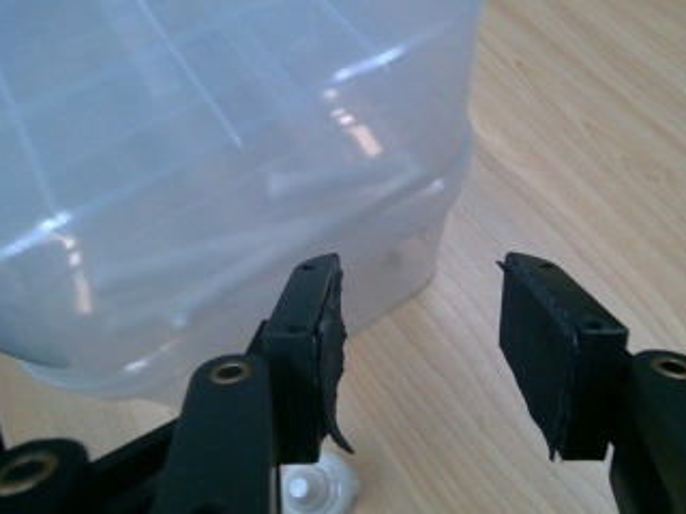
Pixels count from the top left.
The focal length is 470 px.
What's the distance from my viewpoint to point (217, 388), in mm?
66

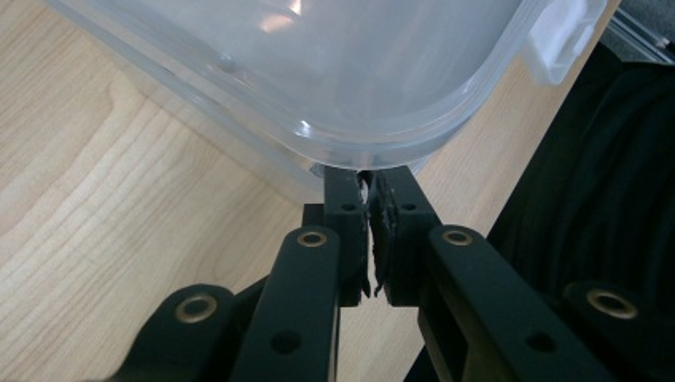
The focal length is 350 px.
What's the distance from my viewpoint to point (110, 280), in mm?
198

